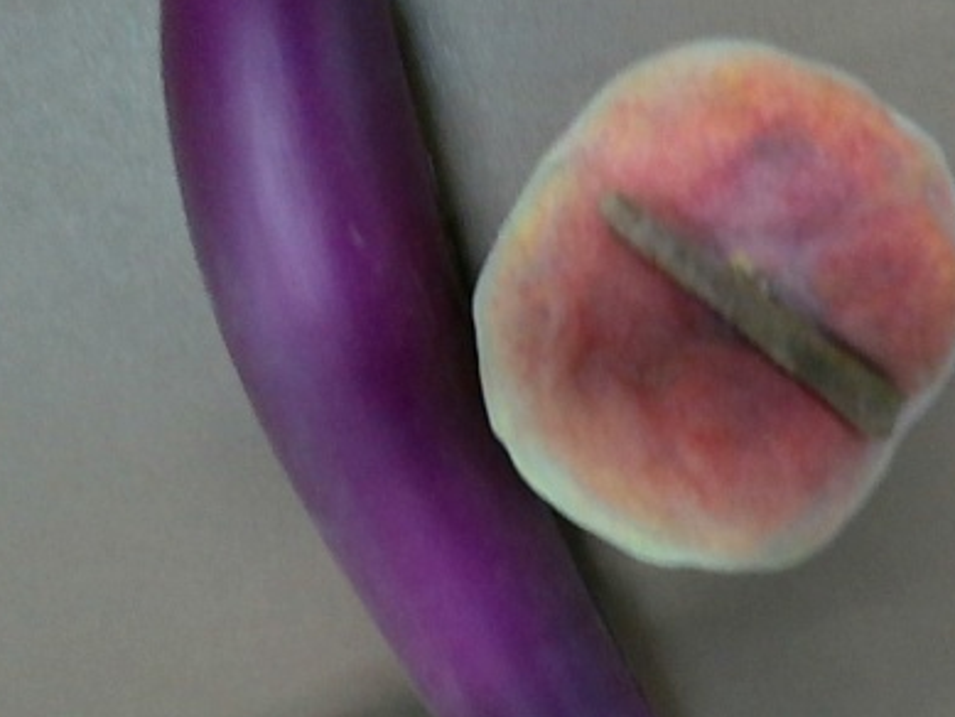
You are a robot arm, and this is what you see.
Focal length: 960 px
If the eggplant were nudged slightly rightward in the image, would it get farther sideways from the peach? Format: JSON

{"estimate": "no"}

Pushing the peach from its left side in the image, would it travel toward the middle or the edge of the photo? Format: JSON

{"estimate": "the edge"}

